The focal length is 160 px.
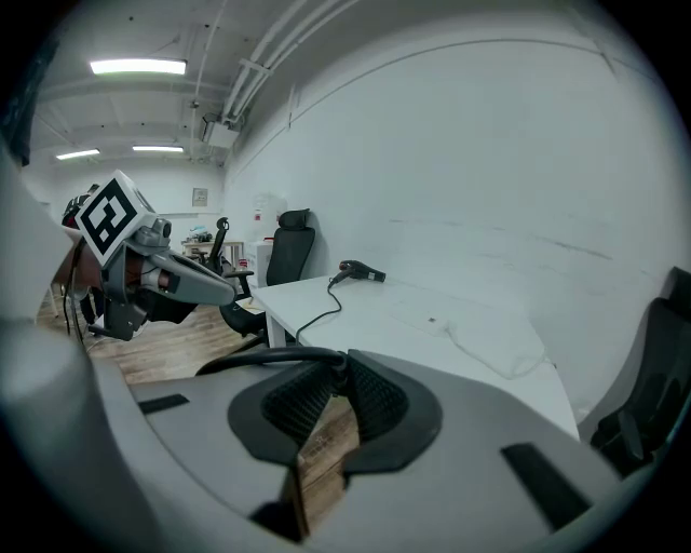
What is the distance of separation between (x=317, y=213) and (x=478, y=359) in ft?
3.979

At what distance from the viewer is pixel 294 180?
136.8 centimetres

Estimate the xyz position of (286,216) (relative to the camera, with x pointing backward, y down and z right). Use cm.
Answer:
(-126.8, -46.1, -47.7)

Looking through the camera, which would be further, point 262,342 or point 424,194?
point 262,342

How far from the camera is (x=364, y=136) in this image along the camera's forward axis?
2.724 ft

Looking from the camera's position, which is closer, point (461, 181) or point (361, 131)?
point (461, 181)

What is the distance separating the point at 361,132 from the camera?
2.754 ft

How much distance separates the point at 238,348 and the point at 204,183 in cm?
503.9

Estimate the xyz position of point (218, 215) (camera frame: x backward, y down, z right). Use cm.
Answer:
(-403.9, -170.7, -377.0)

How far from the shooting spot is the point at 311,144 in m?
1.160

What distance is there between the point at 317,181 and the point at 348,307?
41.55 inches

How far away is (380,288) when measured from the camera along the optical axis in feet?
2.244

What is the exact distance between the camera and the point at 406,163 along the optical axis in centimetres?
69.9

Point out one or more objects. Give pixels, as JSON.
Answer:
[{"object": "black cord", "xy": [268, 355]}]

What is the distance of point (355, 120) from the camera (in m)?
0.851

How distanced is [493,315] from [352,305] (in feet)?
1.705

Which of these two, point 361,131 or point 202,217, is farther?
point 202,217

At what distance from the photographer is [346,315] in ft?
1.444
